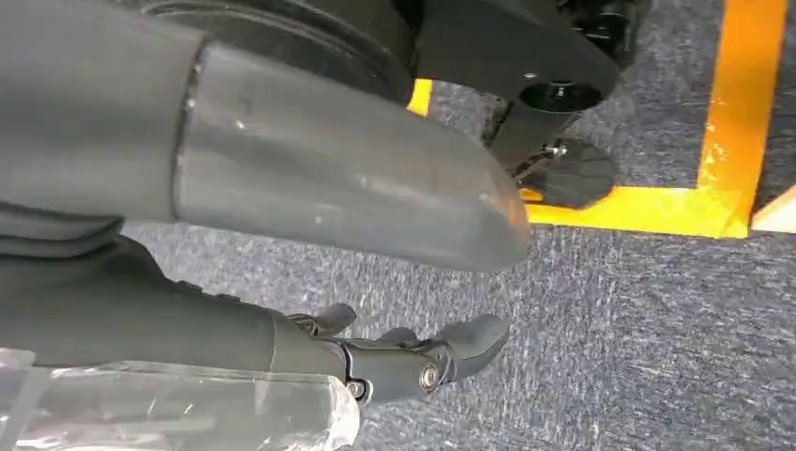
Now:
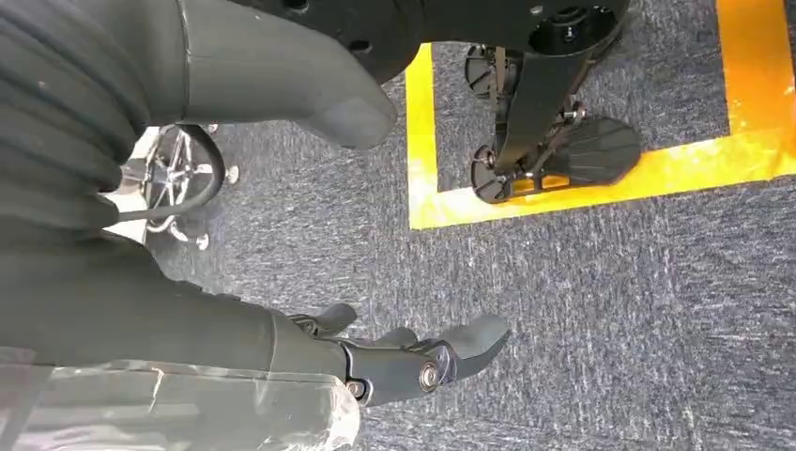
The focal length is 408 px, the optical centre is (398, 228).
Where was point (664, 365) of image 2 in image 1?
[585, 383]
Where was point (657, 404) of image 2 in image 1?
[571, 414]
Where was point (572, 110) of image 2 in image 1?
[553, 146]
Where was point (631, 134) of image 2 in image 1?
[608, 166]
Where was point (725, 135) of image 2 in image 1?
[691, 187]
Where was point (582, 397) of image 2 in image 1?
[509, 396]
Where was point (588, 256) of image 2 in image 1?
[543, 272]
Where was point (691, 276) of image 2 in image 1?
[628, 310]
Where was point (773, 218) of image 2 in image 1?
[711, 274]
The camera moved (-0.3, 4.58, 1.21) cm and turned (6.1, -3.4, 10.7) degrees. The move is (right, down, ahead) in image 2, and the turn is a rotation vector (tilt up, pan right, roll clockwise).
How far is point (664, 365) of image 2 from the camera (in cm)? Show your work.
In image 1: (585, 383)
Lens distortion: small
Without the rotation = (585, 383) rotated by (-6.1, 3.4, -10.7) degrees = (656, 397)
Parallax in y = 397 - 365 = 32 px
Pixels from centre = 397 - 228 = 169 px
Depth = (focal length · move down - pixels from centre · move ahead) / parallax = (408 · 4.58 - 169 · 1.21) / 32 = (1868.64 - 204.49) / 32 = 1664.15 / 32 = 52.0 cm
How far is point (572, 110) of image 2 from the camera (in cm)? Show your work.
In image 1: (553, 146)
Lens distortion: small
Without the rotation = (553, 146) rotated by (-6.1, 3.4, -10.7) degrees = (564, 159)
Parallax in y = 159 - 110 = 49 px
Pixels from centre = 159 - 228 = -69 px
Depth = (focal length · move down - pixels from centre · move ahead) / parallax = (408 · 4.58 - (-69) · 1.21) / 49 = (1868.64 - (-83.49)) / 49 = 1952.13 / 49 = 39.8 cm
